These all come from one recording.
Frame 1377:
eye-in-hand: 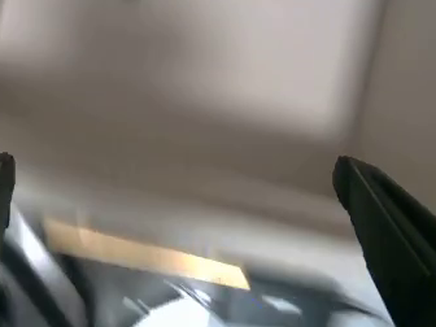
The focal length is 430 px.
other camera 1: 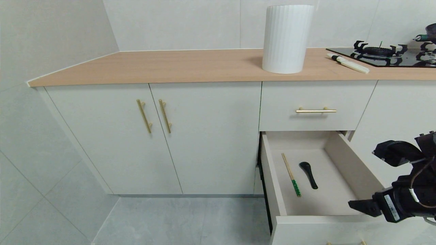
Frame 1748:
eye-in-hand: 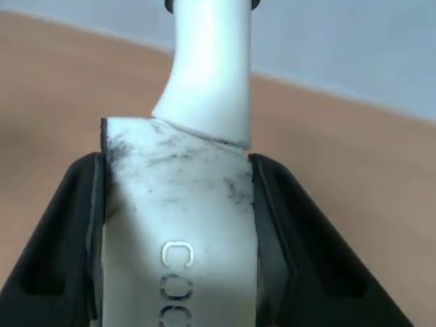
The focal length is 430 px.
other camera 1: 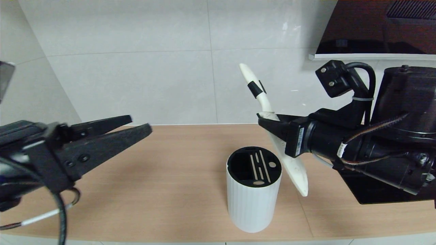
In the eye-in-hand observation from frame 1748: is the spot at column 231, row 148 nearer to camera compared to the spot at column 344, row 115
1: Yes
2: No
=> 1
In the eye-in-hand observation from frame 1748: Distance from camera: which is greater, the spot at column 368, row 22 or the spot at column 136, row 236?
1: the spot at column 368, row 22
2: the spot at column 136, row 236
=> 1
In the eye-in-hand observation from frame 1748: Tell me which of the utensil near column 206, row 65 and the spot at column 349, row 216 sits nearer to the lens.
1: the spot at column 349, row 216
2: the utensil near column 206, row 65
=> 2
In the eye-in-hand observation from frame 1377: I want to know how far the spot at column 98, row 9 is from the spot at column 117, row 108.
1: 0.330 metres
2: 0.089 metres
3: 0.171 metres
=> 2
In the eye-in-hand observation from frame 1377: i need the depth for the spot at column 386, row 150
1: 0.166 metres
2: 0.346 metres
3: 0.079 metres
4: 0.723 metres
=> 2
